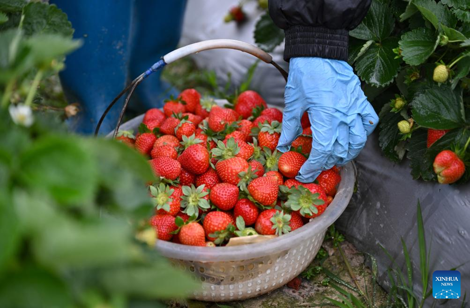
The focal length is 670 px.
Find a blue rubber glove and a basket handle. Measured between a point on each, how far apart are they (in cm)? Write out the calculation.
Blue rubber glove: at (326, 113), depth ≈ 92.2 cm
Basket handle: at (183, 54), depth ≈ 91.7 cm
Offset in the image plane ≈ 21.3 cm
Depth offset = 92.2 - 91.7 = 0.5 cm
Distance = sqrt(offset in the image plane^2 + depth offset^2) = sqrt(21.3^2 + 0.5^2) = 21.3 cm
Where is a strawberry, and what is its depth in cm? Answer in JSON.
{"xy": [272, 222], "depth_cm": 89.9}
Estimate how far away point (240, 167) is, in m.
0.941
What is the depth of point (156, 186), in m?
0.944
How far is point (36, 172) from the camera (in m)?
0.558
